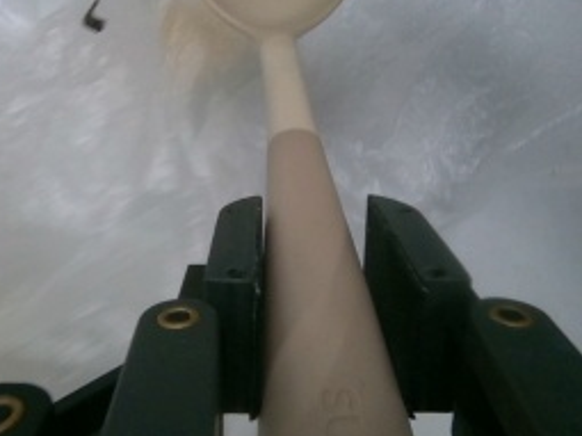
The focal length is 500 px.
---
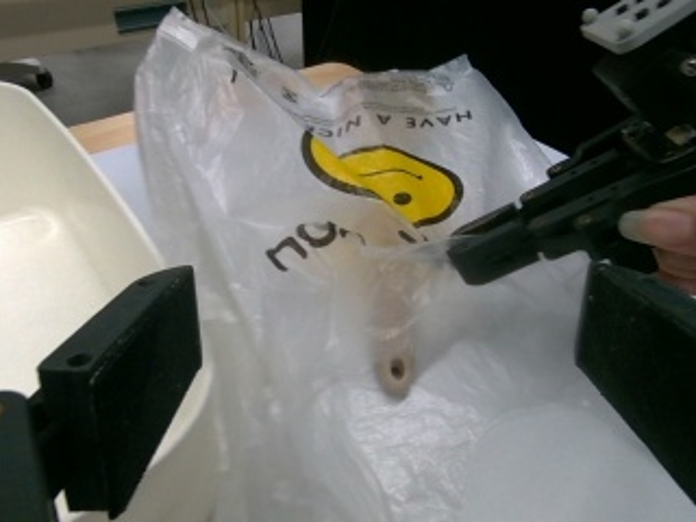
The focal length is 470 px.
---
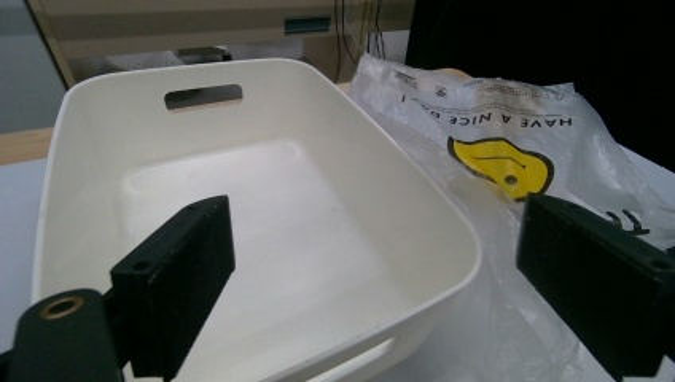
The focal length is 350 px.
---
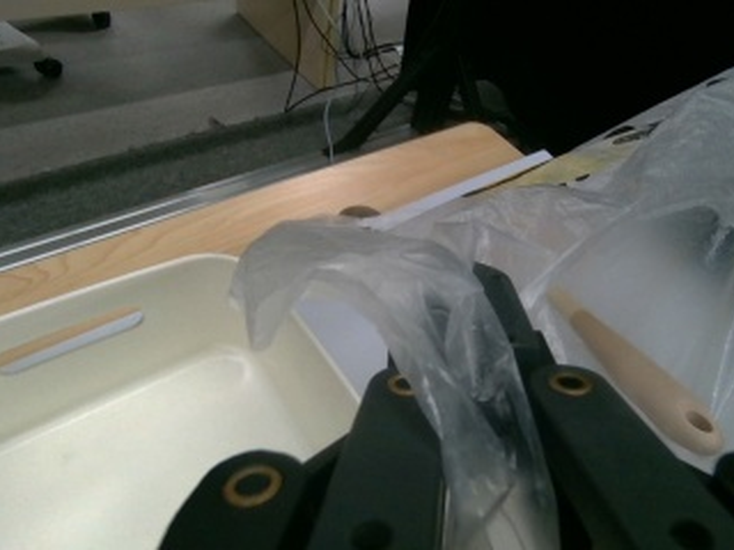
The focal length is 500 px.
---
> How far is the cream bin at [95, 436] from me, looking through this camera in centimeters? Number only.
31.0
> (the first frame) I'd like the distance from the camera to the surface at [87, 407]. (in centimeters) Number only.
6.7
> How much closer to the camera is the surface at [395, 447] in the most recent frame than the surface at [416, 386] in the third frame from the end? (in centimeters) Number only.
19.3
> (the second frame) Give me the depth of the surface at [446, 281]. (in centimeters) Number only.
27.5
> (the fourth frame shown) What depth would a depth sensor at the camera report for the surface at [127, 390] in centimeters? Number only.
32.8
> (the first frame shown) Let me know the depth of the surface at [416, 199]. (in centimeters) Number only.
23.6
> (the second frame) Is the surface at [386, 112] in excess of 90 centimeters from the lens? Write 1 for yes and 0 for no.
0
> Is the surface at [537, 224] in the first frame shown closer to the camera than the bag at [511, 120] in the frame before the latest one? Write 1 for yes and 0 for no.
1
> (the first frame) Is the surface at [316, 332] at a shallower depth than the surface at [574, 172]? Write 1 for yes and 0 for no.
1
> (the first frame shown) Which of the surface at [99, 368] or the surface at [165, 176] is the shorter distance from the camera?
surface at [99, 368]
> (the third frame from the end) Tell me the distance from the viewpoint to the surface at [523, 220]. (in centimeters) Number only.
23.0
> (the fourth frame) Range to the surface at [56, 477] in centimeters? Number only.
29.4
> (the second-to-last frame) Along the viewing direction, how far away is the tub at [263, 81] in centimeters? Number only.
33.9
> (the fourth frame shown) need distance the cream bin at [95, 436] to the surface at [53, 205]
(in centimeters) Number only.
113.0
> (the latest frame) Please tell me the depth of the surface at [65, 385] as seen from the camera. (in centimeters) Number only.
30.2
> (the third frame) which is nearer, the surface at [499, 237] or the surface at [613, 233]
surface at [613, 233]
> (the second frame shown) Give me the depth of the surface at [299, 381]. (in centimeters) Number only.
24.8
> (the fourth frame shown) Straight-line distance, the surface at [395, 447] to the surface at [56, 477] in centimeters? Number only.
30.6
